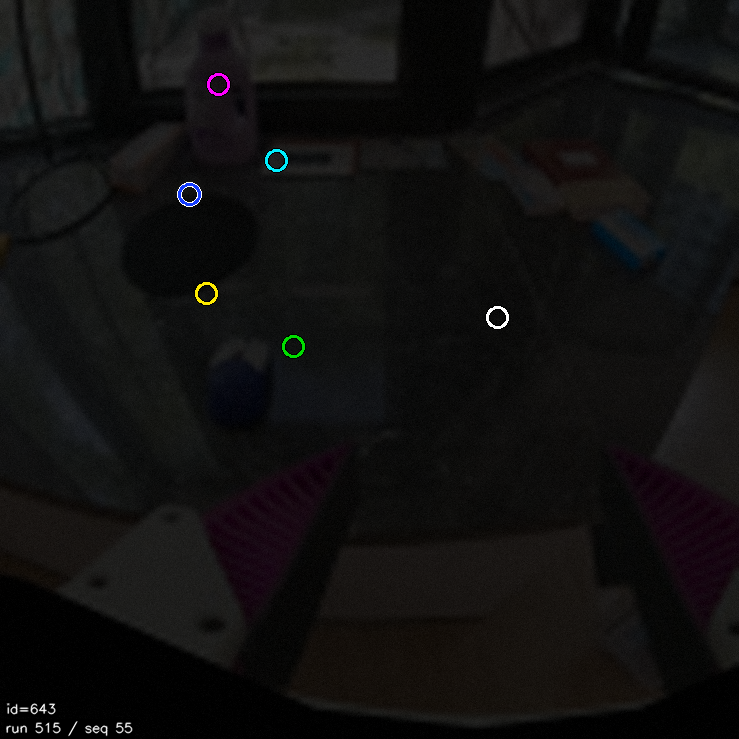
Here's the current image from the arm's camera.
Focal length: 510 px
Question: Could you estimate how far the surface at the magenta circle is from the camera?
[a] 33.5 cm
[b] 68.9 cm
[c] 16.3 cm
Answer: b

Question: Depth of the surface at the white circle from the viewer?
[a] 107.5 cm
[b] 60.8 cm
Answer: b

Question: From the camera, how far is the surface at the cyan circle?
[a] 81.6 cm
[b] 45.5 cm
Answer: a

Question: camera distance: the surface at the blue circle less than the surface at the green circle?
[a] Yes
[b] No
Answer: b

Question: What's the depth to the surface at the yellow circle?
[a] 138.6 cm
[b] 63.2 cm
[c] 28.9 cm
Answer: b

